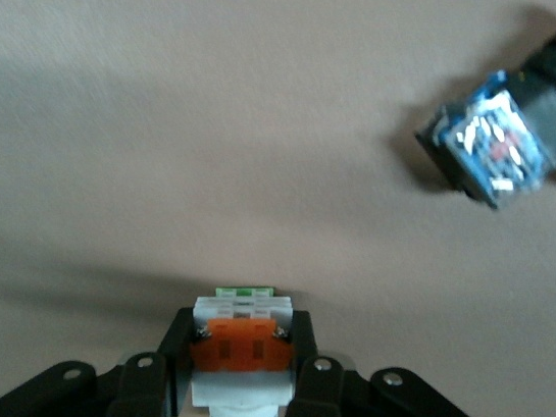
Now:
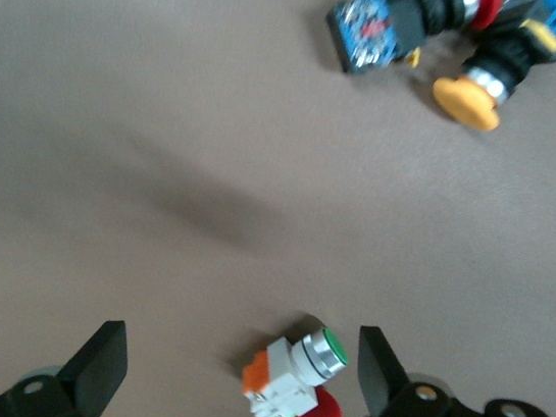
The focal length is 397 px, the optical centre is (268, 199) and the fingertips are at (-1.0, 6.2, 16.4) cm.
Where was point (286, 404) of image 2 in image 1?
out of view
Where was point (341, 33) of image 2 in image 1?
[463, 164]
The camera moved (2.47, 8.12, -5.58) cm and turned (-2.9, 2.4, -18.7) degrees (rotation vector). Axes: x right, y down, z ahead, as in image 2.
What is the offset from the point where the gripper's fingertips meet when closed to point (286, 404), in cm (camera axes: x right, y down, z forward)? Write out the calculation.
Match in image 1: out of view, so can't triangulate
Depth by eye ≈ 22.9 cm
Right of the camera ≈ 1.0 cm
Down from the camera ≈ 12.0 cm
From the fingertips = (right, down, depth) − fingertips = (1.0, 12.0, 22.9) − (-1.0, 6.2, 16.4) = (2.0, 5.8, 6.5) cm
Between the fingers? no
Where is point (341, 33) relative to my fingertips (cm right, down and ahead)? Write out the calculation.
Match in image 1: (463, 164)
Lens distortion: small
Without the rotation = (463, 164) rotated by (2.9, -2.4, 18.7) degrees = (447, 206)
Disparity in y = 206 − 33 = 173 px
Pixels from centre = 206 − 199 = 7 px
Depth = (focal length × move down − pixels from centre × move ahead) ÷ disparity = (397 × 8.12 − 7 × (-5.58)) ÷ 173 = (3223.64 − (-39.06)) ÷ 173 = 3262.7 ÷ 173 = 18.9 cm
Right of the camera = (x − centre x) × depth ÷ focal length = (341 − 268) × 18.9 ÷ 397 = 3.5 cm
Down from the camera = (y − centre y) × depth ÷ focal length = (33 − 199) × 18.9 ÷ 397 = -7.9 cm
From the fingertips = (right, down, depth) − fingertips = (3.5, -7.9, 18.9) − (-1.0, 6.2, 16.4) = (4.5, -14.1, 2.5) cm
Between the fingers? no
